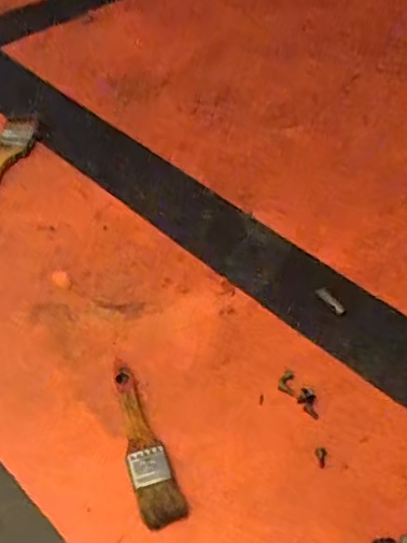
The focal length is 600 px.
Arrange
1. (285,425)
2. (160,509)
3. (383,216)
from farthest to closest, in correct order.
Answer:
(383,216), (285,425), (160,509)

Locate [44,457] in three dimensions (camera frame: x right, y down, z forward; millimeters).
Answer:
(-145, 170, 539)

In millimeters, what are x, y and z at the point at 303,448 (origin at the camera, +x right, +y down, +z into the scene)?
(90, 161, 537)

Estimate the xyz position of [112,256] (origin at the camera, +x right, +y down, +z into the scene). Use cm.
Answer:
(-10.8, -1.8, 71.5)

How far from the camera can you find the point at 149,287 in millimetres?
682

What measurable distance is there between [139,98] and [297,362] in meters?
0.560

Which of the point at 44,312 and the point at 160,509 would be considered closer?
the point at 160,509

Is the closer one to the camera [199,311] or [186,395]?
[186,395]

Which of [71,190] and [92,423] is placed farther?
[71,190]

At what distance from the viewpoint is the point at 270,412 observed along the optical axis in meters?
0.566

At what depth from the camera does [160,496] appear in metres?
0.497

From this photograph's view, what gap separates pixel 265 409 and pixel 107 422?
151 millimetres

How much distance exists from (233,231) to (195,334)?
156 mm

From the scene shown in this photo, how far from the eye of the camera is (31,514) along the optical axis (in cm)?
50.0

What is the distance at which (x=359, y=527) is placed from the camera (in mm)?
485

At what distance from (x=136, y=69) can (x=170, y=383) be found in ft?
1.984

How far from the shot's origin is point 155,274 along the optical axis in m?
0.694

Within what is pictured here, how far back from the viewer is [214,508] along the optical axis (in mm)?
502

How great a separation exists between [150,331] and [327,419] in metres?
0.207

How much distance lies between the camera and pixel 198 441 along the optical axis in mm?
550

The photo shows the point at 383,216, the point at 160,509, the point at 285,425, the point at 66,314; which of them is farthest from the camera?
the point at 383,216

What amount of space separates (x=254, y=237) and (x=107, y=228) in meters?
0.183

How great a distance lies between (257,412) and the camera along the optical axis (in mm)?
566
